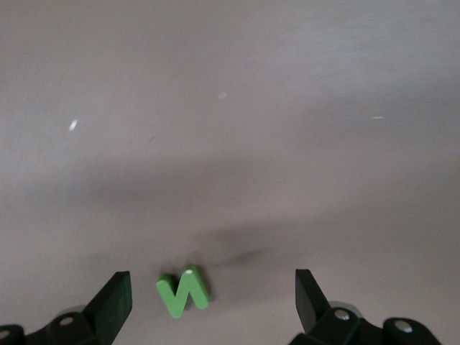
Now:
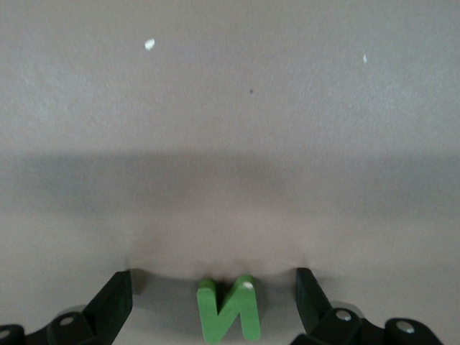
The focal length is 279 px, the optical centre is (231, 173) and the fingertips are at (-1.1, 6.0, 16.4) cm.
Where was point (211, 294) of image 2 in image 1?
[166, 283]
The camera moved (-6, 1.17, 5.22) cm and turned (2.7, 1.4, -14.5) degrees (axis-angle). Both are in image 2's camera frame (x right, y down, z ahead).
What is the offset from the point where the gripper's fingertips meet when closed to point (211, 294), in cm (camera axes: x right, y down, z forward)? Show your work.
Same point in image 1: (166, 283)
Lens distortion: small
Corrected for the turn = (166, 283) rotated by (-2.7, -1.4, 14.5) degrees = (130, 278)
Shift in x = 130 − 211 = -81 px
Pixels from centre = 130 − 231 = -101 px
Depth = (focal length × move right − pixels from centre × move ahead) / shift = (279 × (-6) − (-101) × 5.22) / (-81) = (-1674 − (-527.22)) / (-81) = -1146.78 / (-81) = 14.2 cm
Right of the camera = (x − centre x) × depth / focal length = (211 − 231) × 14.2 / 279 = -1.0 cm
Down from the camera = (y − centre y) × depth / focal length = (294 − 173) × 14.2 / 279 = 6.2 cm
Offset = (right, down, depth) − fingertips = (-1.0, 6.2, 14.2) − (-1.1, 6.0, 16.4) = (0.1, 0.2, -2.2) cm
Would the fingertips close on that exact spot? yes
